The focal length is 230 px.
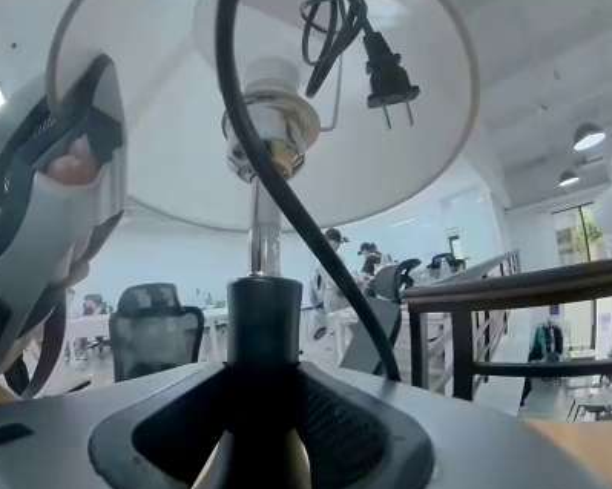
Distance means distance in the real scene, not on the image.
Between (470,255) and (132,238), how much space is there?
7367 mm

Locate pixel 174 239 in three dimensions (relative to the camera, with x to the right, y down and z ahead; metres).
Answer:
(-3.194, -0.128, 5.053)

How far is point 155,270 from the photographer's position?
4.494m

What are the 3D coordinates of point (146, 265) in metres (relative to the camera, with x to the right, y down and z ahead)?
(-3.526, 0.474, 4.374)

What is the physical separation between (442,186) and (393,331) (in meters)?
5.266

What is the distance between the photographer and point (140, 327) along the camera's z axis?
0.924m

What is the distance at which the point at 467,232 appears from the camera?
4.628 metres

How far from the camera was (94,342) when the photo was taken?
2894 millimetres

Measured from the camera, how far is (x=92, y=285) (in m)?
3.390

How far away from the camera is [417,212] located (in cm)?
541.1

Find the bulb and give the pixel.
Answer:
(270,72)

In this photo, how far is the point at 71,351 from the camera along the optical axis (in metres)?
2.374

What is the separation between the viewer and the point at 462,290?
0.591 m

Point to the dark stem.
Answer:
[261, 318]
